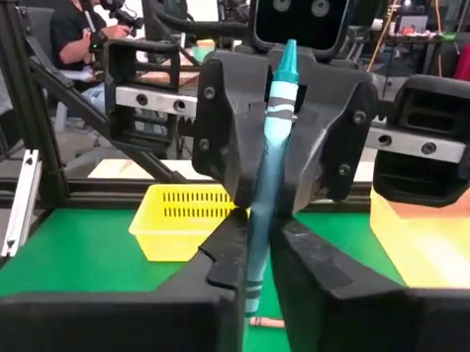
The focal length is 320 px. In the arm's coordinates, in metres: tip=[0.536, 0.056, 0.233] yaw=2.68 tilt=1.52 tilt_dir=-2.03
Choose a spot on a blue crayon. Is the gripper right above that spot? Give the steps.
Blue crayon: at (285, 85)
Spot straight below the gripper: (265, 225)
Offset right in the image ≈ 0.007 m
Offset up in the image ≈ 0.017 m
Image right, in the arm's axes = (cos(yaw), sin(yaw)) = (cos(2.68), sin(2.68)) = (-0.895, 0.445)
Image up, in the arm's axes = (-sin(yaw), cos(yaw)) = (-0.445, -0.895)
Move = offset right × image right + offset up × image up = 0.007 × (-0.895, 0.445) + 0.017 × (-0.445, -0.895) = (-0.014, -0.012) m
Goal = tip + move = (0.536, 0.056) + (-0.014, -0.012) = (0.522, 0.044) m
Distance to move = √((-0.014)² + (-0.012)²) = 0.018 m
Lined up (within 0.02 m)? 0.018 < 0.02, so yes
